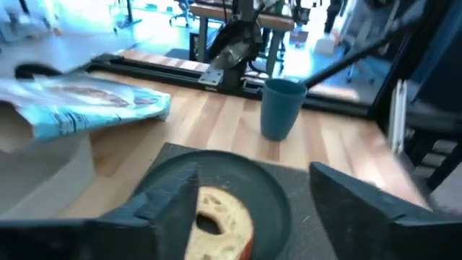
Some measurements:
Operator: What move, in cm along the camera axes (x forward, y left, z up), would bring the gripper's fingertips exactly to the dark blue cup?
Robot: (30.4, -7.8, 4.8)
